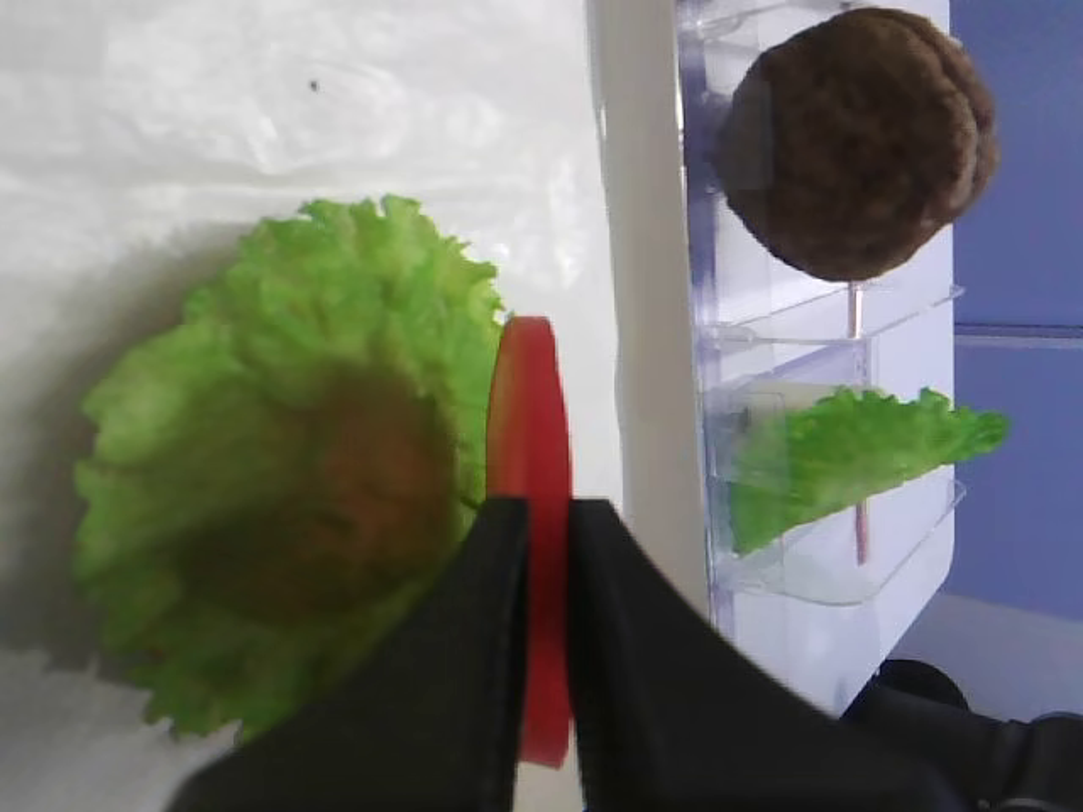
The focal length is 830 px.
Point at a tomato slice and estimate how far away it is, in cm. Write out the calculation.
Position in the image: (528, 452)
Edge pixels: (529, 317), (529, 760)
Size in pixels = 760 − 317 = 443 px
Physical size ≈ 7.1 cm
Depth = focal length × physical size ÷ size in pixels = 830 × 7.1 ÷ 443 = 13.3 cm
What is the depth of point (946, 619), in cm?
160.3
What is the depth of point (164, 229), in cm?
16.4
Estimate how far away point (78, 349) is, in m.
0.15
